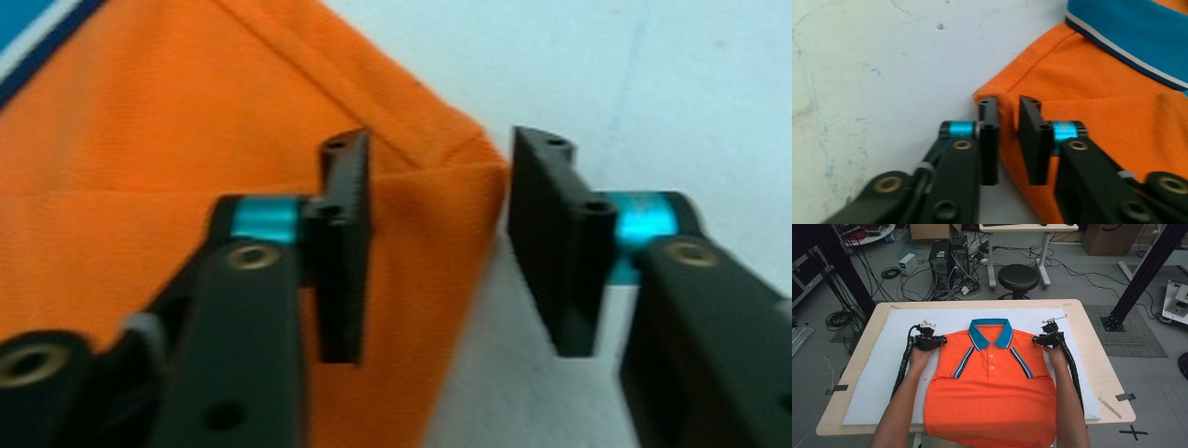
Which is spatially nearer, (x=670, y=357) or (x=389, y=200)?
(x=670, y=357)

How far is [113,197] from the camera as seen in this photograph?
0.349 feet

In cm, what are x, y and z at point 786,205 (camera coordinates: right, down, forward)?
(8.2, -0.4, 10.9)

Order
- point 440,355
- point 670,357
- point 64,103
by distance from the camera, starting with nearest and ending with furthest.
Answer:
point 670,357 < point 440,355 < point 64,103

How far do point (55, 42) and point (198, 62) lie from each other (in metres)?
0.04

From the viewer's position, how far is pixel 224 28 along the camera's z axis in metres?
0.12

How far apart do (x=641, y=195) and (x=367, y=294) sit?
48mm

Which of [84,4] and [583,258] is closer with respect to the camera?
[583,258]

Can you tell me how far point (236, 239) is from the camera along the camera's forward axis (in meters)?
0.08

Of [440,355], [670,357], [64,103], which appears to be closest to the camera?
[670,357]

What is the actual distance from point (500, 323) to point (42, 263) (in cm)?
9.1

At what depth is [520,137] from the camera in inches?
3.76

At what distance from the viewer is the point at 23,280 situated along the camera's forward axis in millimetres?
103

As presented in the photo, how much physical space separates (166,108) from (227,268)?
0.06 m

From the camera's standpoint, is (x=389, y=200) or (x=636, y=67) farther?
(x=636, y=67)

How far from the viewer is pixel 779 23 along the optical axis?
0.405 ft

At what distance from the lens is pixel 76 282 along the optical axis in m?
0.10

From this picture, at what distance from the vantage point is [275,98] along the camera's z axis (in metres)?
0.12

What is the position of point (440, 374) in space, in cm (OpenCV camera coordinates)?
(0.8, 2.8, 10.0)

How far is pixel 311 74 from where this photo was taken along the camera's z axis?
117 millimetres

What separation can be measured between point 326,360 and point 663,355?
0.05 meters

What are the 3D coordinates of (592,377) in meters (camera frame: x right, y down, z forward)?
(0.038, 0.029, 0.101)

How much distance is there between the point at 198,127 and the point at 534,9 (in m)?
0.09
